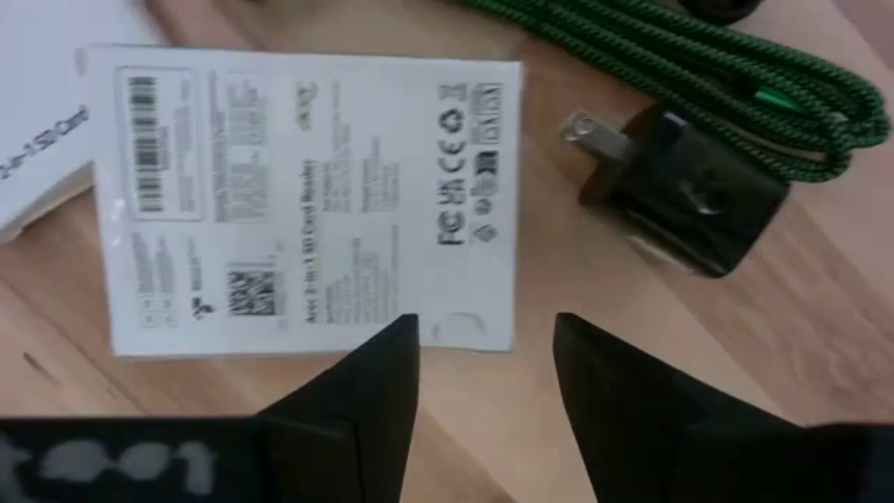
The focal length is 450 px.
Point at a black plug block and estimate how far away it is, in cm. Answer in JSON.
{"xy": [683, 196], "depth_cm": 11.2}
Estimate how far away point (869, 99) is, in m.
0.121
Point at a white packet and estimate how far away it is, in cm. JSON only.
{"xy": [309, 196], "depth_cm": 12.5}
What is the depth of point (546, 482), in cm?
15.8
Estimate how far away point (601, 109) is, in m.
0.141
